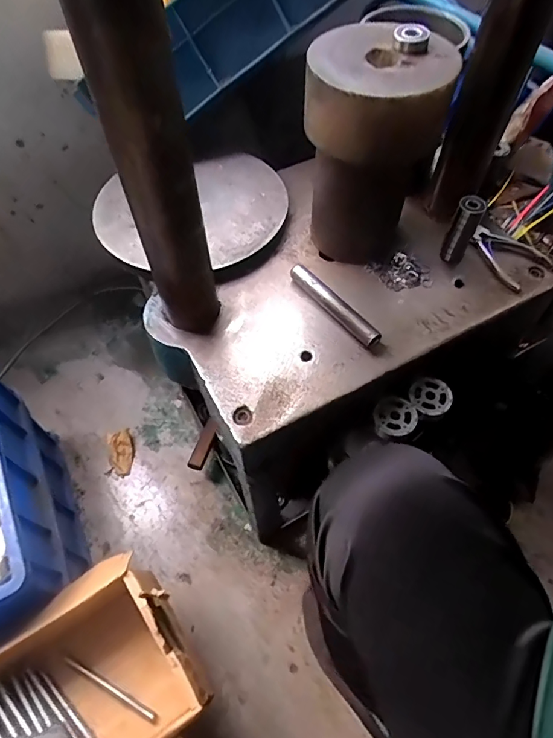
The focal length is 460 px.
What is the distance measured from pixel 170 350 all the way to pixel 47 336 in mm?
686

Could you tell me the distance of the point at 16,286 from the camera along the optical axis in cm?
103.6

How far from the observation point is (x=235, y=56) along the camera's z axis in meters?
0.64

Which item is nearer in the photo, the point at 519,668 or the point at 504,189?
the point at 519,668

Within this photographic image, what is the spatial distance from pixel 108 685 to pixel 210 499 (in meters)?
0.32

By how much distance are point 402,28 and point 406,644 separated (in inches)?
22.68

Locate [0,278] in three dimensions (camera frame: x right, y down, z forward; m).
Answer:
(-0.611, -0.201, 1.014)

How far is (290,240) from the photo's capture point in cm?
62.3

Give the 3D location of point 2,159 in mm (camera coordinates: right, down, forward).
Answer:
(-517, -396, 866)

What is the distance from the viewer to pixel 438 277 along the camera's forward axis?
57.8 centimetres

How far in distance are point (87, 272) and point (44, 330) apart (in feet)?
0.56

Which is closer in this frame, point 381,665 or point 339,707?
point 381,665

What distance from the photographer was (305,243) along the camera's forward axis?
619 mm

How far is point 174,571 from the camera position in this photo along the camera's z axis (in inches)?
31.91

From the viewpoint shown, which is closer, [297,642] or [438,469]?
[438,469]

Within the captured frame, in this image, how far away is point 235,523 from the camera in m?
0.85

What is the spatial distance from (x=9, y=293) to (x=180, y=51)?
681mm

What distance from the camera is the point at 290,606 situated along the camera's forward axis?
773mm

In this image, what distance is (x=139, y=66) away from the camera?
1.040 ft

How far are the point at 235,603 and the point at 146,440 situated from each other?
1.175 ft

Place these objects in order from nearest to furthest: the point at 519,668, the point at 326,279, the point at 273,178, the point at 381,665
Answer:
the point at 519,668 → the point at 381,665 → the point at 326,279 → the point at 273,178

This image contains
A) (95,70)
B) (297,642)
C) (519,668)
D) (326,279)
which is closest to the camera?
(95,70)

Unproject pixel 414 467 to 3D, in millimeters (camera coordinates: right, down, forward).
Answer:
(117, 84, 390)
